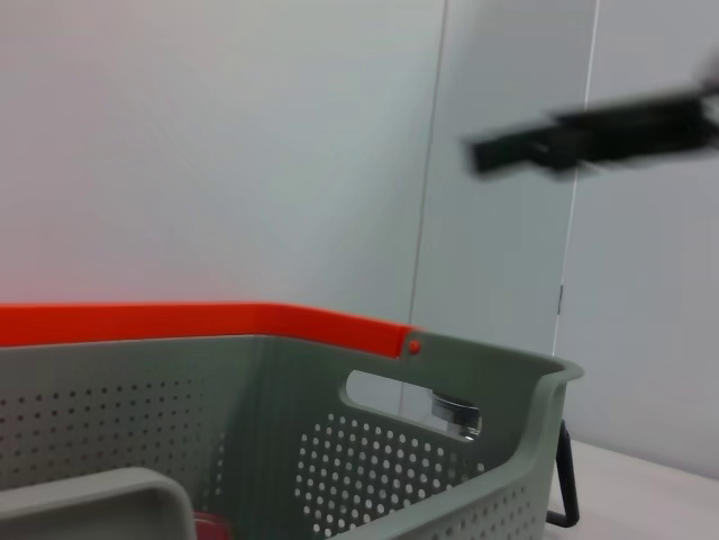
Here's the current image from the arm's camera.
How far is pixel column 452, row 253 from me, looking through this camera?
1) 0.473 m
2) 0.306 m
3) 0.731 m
3)

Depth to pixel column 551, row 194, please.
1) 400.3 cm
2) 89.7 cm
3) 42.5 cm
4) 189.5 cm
2)

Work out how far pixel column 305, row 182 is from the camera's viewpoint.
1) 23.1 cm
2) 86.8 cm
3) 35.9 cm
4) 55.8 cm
4)

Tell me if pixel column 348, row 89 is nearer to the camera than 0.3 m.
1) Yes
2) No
2)

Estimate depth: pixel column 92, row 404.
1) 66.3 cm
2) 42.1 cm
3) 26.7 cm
2)

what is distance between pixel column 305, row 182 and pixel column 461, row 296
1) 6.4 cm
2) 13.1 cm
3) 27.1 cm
3)

